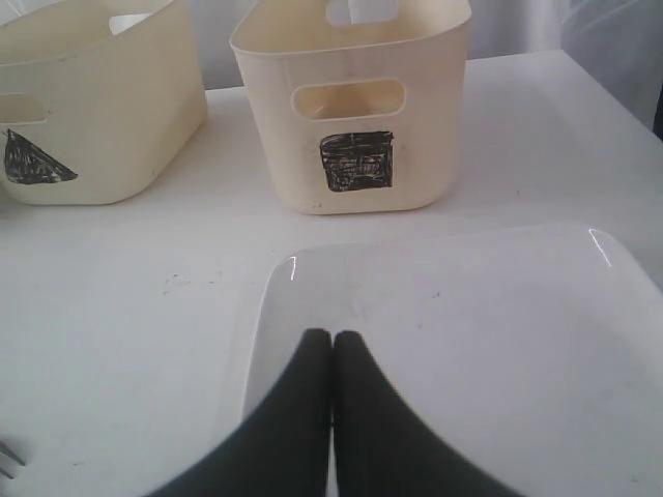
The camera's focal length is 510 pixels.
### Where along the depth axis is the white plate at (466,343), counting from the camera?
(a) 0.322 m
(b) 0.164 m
a

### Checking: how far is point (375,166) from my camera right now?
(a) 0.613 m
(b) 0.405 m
b

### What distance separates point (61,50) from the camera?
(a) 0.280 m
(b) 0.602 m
b

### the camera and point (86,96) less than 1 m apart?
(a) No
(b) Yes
b

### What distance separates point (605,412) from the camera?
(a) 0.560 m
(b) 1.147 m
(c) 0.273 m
c

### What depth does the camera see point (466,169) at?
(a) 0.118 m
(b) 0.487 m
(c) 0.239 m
b

